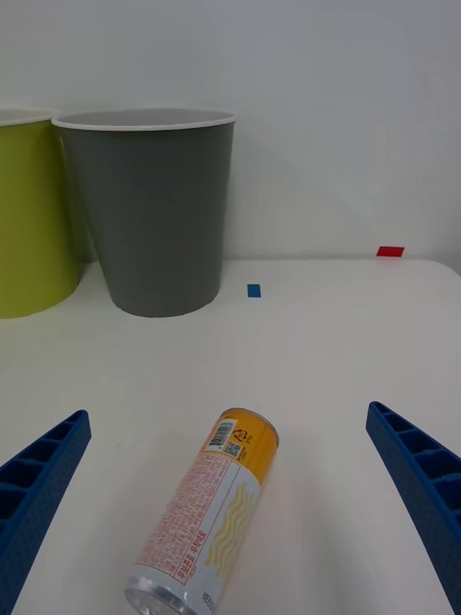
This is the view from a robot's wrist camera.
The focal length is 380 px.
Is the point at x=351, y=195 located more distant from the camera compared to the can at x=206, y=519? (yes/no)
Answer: Yes
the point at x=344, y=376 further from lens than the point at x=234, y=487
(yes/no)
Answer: Yes
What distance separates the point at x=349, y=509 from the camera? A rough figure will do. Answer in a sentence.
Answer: The point at x=349, y=509 sits about 280 millimetres away.
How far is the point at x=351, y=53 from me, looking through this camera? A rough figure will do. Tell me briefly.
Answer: 488 millimetres or so.
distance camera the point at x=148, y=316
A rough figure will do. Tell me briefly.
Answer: Depth: 491 millimetres.
